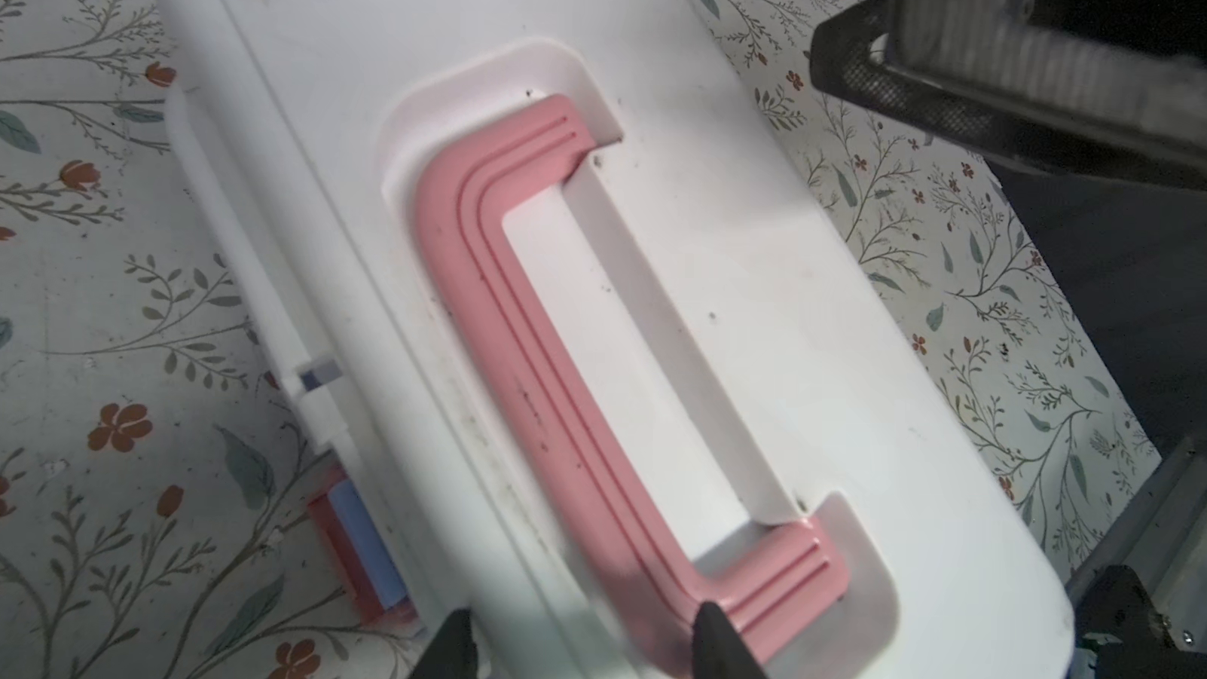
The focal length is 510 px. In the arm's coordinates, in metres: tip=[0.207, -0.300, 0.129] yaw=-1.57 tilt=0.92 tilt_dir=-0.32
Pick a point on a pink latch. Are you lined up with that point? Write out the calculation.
Pink latch: pixel (493, 169)
Where the gripper would land if lowered vertically: (577, 638)
Error right in the image ~ -0.023 m
Error up in the image ~ 0.087 m
Image right, in the arm's axes = (cos(yaw), sin(yaw)) = (cos(-1.57), sin(-1.57)) = (0.001, -1.000)
Image up, in the arm's axes = (-sin(yaw), cos(yaw)) = (1.000, 0.001)
Move = error right * image right + error up * image up = -0.023 * (0.001, -1.000) + 0.087 * (1.000, 0.001) = (0.087, 0.023) m
Target = tip + move = (0.207, -0.300) + (0.087, 0.023) = (0.294, -0.277) m
Distance to move = sqrt(0.087**2 + 0.023**2) = 0.090 m
Lined up (within 0.02 m)? 0.090 >= 0.02, so no
